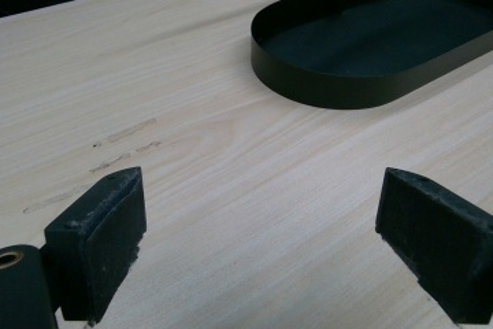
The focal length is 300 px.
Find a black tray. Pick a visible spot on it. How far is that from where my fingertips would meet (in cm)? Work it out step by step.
Where the fingertips would meet: at (261, 184), depth ≈ 11.4 cm
Black tray: at (356, 82), depth ≈ 22.7 cm
Ahead = object depth - fingertip depth = 22.7 - 11.4 = 11.3 cm
Right of the fingertips ≈ 8.3 cm
Down from the fingertips ≈ -7.0 cm
Total distance = √(ahead² + right² + down²) = √(11.3² + 8.3² + (-7.0)²) = 15.7 cm
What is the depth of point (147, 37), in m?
0.336
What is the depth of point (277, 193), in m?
0.196
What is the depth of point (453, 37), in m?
0.306
